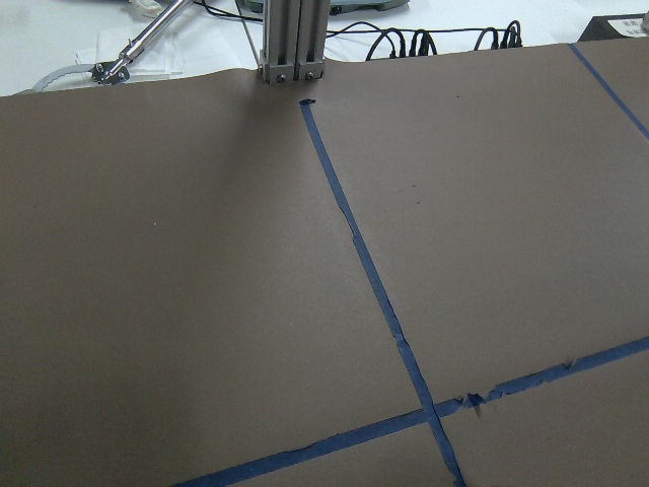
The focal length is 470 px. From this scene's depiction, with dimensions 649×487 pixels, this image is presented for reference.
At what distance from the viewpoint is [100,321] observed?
360mm

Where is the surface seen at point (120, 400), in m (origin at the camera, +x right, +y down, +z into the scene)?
(-0.144, 0.108, 0.331)

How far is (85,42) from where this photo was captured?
673 millimetres

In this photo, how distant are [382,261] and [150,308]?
0.650ft

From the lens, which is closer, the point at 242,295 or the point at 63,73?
the point at 242,295

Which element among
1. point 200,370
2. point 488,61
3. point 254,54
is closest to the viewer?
point 200,370

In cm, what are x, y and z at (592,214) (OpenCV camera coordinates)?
(27.3, -3.2, 48.1)

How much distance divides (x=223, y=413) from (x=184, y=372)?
4.2cm

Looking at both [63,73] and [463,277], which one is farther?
[63,73]

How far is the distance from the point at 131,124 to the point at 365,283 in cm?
28.3

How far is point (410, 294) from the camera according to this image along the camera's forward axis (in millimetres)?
405

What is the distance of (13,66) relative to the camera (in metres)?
0.630

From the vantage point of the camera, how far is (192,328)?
0.365m

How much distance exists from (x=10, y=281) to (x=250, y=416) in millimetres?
217

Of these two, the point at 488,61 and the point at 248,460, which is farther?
the point at 488,61

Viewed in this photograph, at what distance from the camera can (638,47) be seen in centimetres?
66.6

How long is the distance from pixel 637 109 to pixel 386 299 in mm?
443

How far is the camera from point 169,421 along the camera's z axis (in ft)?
1.074

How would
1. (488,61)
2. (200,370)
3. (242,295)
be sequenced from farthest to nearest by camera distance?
(488,61) > (242,295) > (200,370)

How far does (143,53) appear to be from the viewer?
0.656 meters

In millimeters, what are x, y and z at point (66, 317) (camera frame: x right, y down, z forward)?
(-197, 54, 358)

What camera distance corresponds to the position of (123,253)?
393 millimetres

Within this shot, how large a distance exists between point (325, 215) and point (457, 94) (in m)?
0.248
